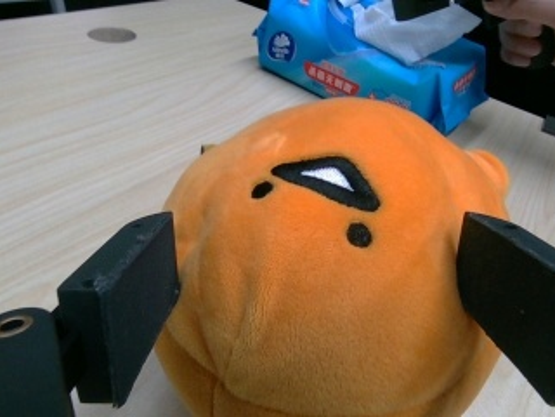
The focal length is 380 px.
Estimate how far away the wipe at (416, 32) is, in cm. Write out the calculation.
Physical size ≈ 8.7 cm
Edge pixels: (355, 29), (462, 35)
Size in pixels = √((462 − 355)² + (35 − 29)²) = 107 px
Distance from the camera = focal length × physical size / size in pixels = 380 × 8.7 / 107 = 30.9 cm
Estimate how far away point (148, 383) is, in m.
0.150
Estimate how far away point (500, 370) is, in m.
0.177
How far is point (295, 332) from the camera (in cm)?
7.8
